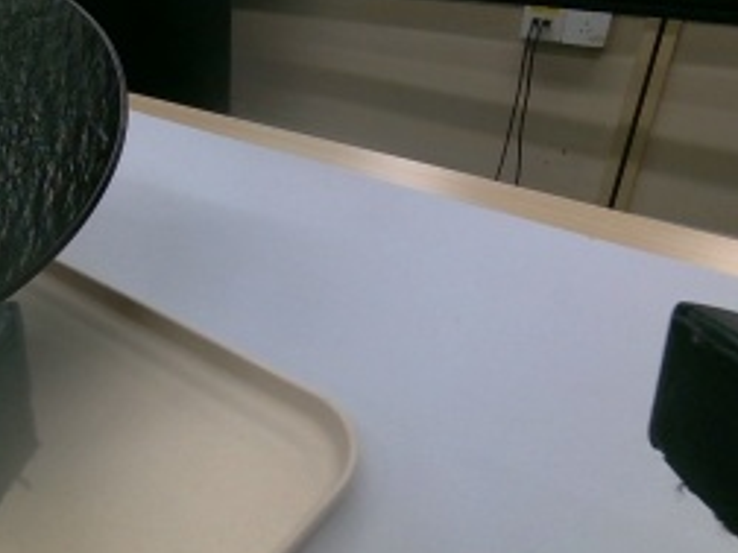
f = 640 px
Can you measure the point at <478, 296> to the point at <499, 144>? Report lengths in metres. approx. 1.31 m
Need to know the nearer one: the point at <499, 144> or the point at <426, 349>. the point at <426, 349>
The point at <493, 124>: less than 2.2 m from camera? yes
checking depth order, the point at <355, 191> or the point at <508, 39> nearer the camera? the point at <355, 191>
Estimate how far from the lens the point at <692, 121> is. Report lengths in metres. approx. 1.39 m
